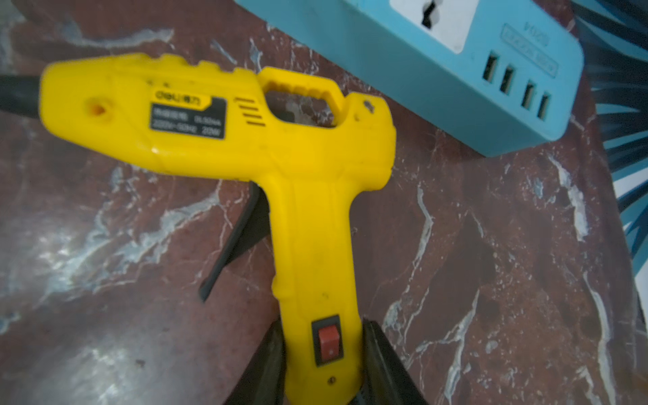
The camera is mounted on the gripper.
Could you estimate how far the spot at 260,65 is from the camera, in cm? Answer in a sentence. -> The distance from the camera to the spot at 260,65 is 10.0 cm.
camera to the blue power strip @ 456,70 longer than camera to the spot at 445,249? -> no
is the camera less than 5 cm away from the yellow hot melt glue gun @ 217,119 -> no
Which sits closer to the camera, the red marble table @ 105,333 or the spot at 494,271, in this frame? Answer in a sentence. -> Between the spot at 494,271 and the red marble table @ 105,333, the nearer to the camera turns out to be the red marble table @ 105,333.
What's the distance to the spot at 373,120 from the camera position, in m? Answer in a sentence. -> In camera coordinates, the spot at 373,120 has a depth of 0.085 m.
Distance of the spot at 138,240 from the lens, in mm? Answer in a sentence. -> In camera coordinates, the spot at 138,240 has a depth of 88 mm.
